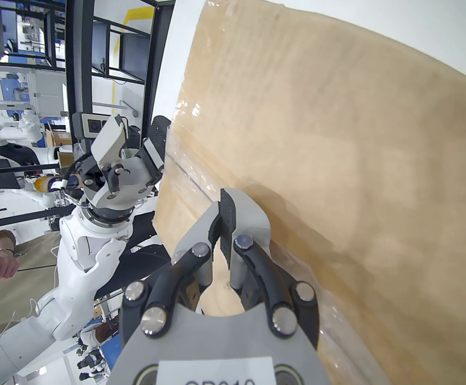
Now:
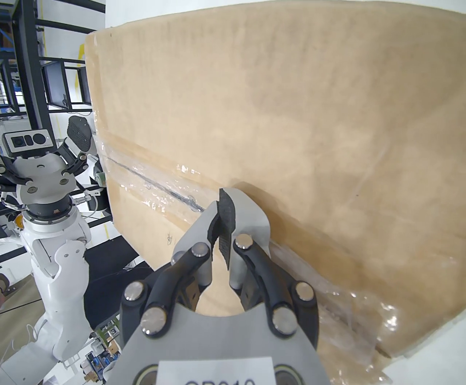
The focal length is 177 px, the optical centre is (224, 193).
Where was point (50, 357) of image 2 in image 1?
[49, 337]
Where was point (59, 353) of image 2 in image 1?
[60, 335]
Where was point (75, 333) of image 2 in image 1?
[80, 320]
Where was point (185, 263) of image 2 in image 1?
on the gripper
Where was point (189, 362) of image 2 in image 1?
on the gripper
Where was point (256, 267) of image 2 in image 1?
on the gripper
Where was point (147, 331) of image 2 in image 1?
on the gripper
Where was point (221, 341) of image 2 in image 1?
on the gripper
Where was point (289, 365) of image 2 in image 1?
on the gripper
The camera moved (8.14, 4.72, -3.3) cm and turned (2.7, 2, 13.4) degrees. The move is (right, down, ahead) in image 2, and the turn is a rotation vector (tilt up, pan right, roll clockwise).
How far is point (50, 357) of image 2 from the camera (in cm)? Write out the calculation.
Match in image 1: (49, 337)
Lens distortion: too large to triangulate
Depth ~ 37.2 cm
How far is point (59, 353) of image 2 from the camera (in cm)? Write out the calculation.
Match in image 1: (60, 335)
Lens distortion: too large to triangulate
Depth ~ 38.2 cm
